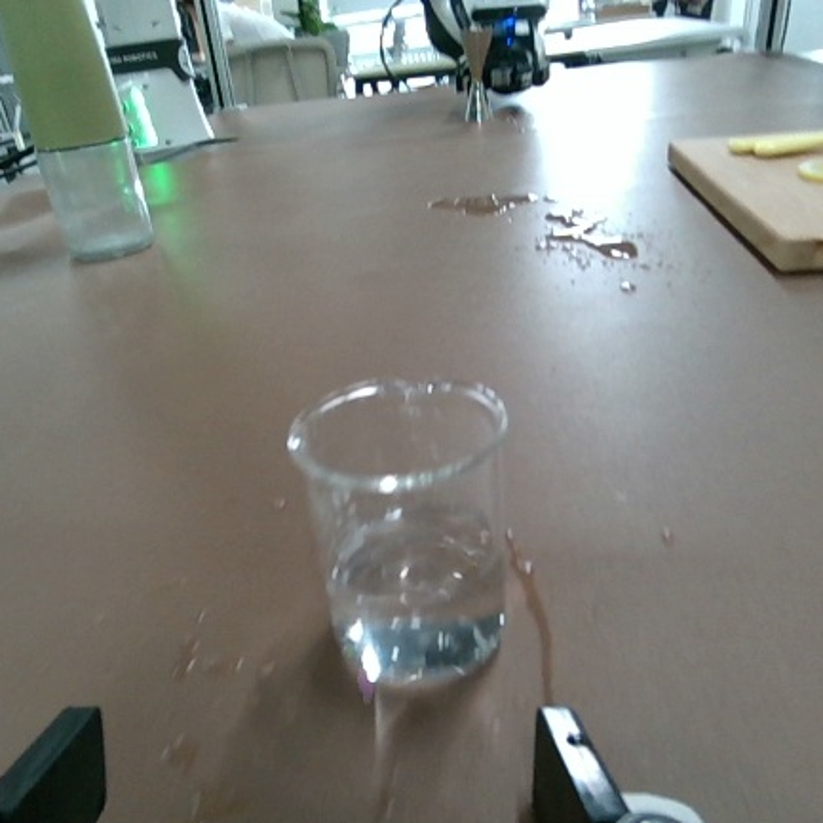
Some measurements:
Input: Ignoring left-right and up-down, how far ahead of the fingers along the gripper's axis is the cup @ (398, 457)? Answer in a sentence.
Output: The axial distance from the jaws to the cup @ (398, 457) is 4.1 cm.
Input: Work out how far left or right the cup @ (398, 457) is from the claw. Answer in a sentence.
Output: Measured left/right from the fingertips, the cup @ (398, 457) sits 1.7 cm right.
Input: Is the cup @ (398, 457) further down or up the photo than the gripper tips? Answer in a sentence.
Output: In the photo, the cup @ (398, 457) appears further up.
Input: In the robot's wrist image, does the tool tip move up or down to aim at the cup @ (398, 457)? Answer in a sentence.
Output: As shown by the wrist cam, the gripper reaches the cup @ (398, 457) in aim by moving up.
